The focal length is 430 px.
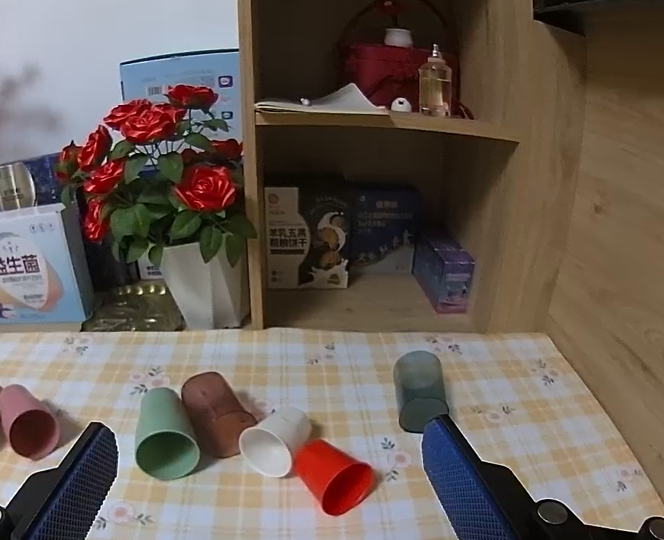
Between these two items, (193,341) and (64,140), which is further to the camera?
(64,140)

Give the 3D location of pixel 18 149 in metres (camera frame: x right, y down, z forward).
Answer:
(-0.777, -0.335, 0.852)

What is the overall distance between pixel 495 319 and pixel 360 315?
260 millimetres

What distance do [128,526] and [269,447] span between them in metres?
0.179

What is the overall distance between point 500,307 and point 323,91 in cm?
56.6

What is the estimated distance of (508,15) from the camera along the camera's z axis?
582 millimetres

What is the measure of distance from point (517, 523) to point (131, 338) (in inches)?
27.93

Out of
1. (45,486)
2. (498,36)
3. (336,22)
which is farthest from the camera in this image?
(336,22)

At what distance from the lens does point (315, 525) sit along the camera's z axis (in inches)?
14.94

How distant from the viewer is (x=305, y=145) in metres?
0.936

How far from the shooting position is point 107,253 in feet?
2.764

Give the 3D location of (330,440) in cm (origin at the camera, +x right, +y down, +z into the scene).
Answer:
(0.3, 20.6, 49.5)

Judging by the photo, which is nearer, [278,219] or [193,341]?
[193,341]

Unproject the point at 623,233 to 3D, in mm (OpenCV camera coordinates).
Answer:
(446, -66, 542)

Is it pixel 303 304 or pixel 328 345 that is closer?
pixel 328 345

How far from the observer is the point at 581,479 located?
43.1 cm

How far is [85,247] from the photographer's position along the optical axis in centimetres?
80.7

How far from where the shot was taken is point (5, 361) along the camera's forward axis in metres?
0.573

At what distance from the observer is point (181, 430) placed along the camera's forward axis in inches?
15.84

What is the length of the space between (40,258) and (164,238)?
12.53 inches

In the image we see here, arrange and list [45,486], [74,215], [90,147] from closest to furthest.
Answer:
[45,486]
[90,147]
[74,215]

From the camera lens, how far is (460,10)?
0.748 meters

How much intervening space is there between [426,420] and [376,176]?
0.622 m
